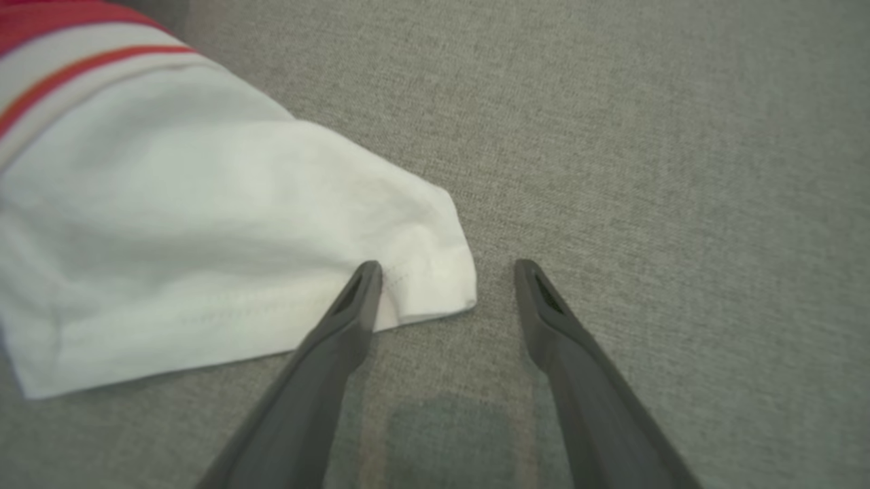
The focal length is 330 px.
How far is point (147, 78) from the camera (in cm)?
8.0
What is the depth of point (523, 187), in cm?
10.9
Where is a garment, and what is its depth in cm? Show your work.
Pixel: (198, 212)
Endpoints: (190, 48), (249, 357)
Span in pixels = sqrt((249 - 190)^2 + (357 - 48)^2) = 315 px
Physical span ≈ 8.9 cm
Depth = focal length * physical span / span in pixels = 330 * 8.9 / 315 = 9.3 cm
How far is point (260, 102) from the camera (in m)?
0.10
